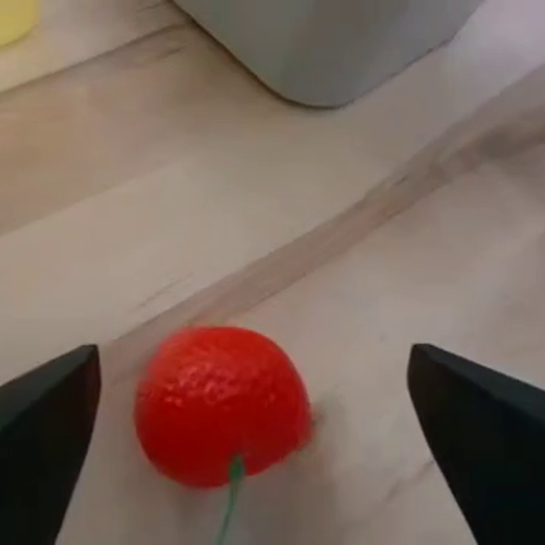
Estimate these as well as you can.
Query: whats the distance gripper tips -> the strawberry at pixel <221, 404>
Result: 13 millimeters in a straight line.
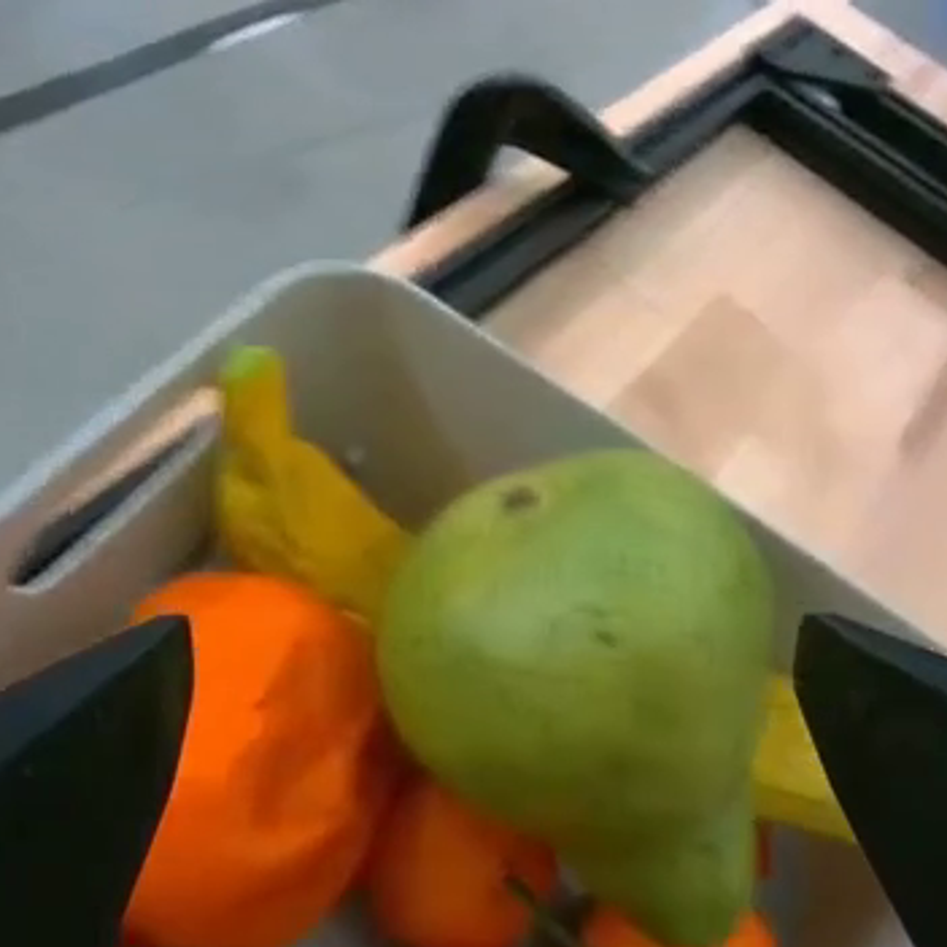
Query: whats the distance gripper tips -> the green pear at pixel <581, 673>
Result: 35 millimeters in a straight line.
